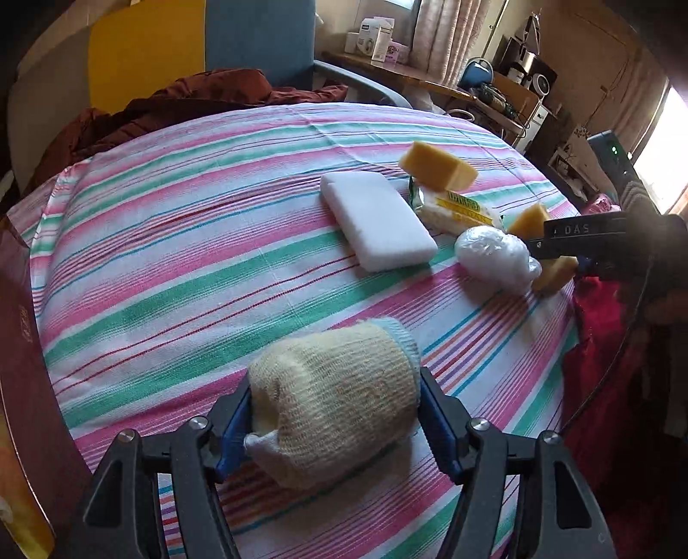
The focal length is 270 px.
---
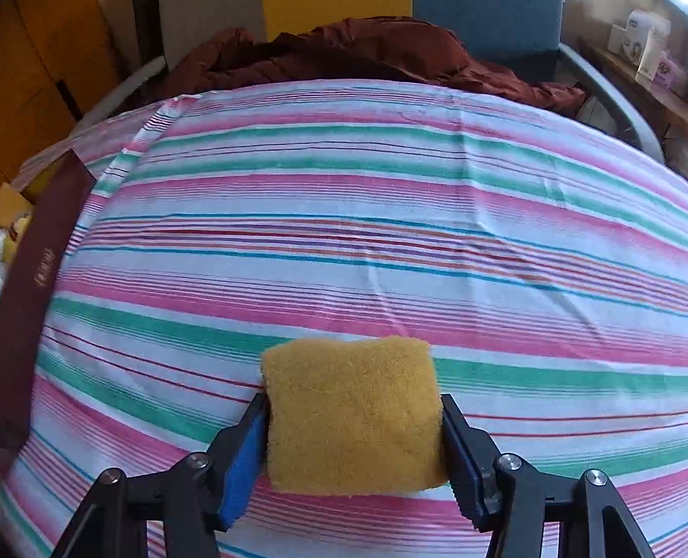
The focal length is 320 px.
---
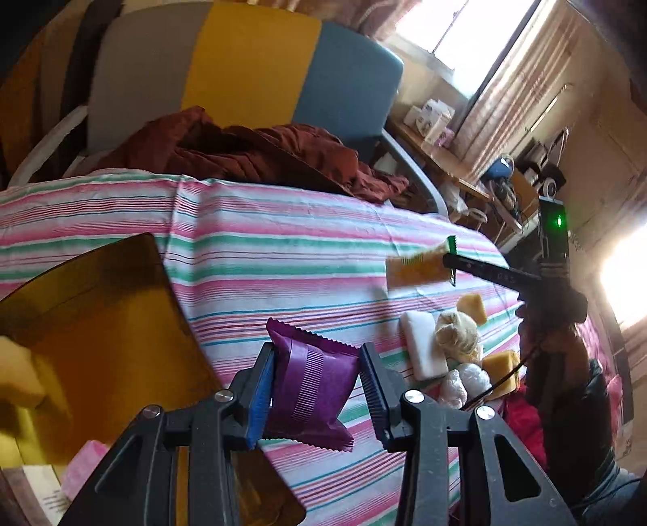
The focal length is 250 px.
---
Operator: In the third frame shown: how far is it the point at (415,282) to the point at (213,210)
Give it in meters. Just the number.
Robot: 0.286
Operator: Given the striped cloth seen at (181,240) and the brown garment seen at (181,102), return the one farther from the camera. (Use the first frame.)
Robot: brown garment
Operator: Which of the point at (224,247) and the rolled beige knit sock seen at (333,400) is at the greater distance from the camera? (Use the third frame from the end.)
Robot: point at (224,247)
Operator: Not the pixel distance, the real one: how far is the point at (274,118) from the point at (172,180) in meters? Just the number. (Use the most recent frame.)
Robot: 0.569
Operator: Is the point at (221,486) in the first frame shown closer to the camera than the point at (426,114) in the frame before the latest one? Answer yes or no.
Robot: yes
